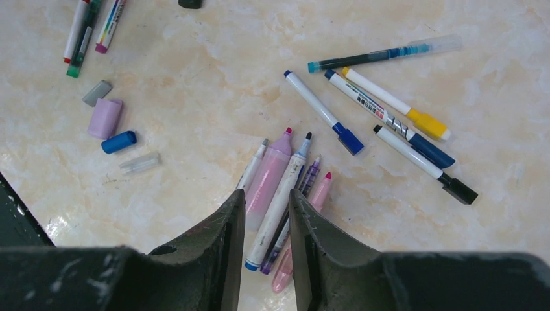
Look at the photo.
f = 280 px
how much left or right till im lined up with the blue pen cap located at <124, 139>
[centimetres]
left: 14.8

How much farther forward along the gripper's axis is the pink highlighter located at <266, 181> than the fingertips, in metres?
0.072

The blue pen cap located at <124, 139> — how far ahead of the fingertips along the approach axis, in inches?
4.6

